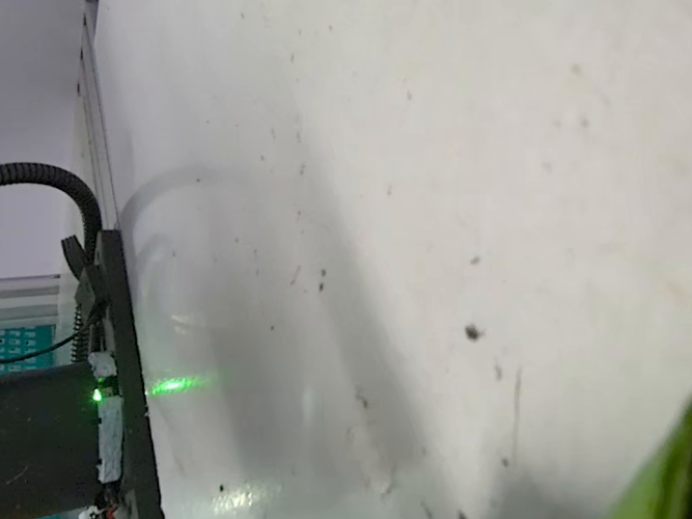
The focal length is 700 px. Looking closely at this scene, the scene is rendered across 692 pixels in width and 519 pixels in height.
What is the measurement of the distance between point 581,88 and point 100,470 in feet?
1.006

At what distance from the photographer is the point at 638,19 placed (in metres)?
0.070

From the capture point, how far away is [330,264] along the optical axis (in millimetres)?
148

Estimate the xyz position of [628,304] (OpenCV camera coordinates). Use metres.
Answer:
(0.032, 0.005, 0.075)

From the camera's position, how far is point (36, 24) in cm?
55.5

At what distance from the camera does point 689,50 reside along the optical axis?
0.064 meters

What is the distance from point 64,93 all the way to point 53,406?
0.351 metres

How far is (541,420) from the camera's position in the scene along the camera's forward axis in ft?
0.296

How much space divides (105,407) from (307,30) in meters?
0.231

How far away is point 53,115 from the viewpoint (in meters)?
0.621

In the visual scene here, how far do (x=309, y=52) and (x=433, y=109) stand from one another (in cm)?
5.3

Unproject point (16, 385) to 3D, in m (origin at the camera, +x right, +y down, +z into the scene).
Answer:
(-0.137, 0.047, 0.332)

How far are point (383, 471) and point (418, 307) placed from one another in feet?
0.104

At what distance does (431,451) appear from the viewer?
0.379 ft

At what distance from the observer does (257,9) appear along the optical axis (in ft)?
0.605

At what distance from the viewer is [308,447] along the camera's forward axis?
163 mm

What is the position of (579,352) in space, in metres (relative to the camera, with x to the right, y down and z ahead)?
(0.029, 0.010, 0.083)

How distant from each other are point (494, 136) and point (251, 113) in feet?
0.359
